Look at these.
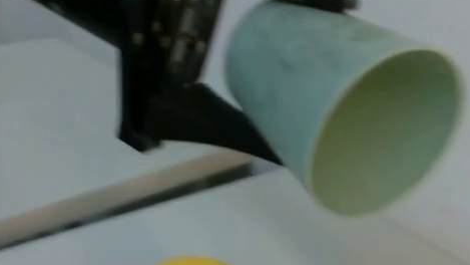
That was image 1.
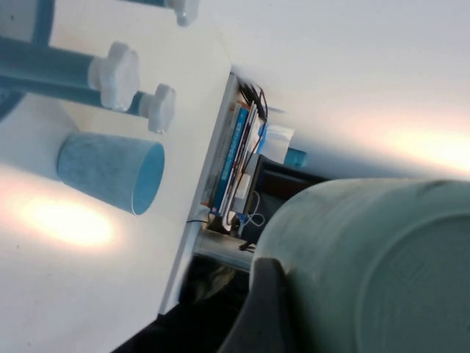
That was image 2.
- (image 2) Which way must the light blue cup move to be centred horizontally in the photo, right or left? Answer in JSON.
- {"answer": "right"}
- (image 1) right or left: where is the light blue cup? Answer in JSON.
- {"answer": "right"}
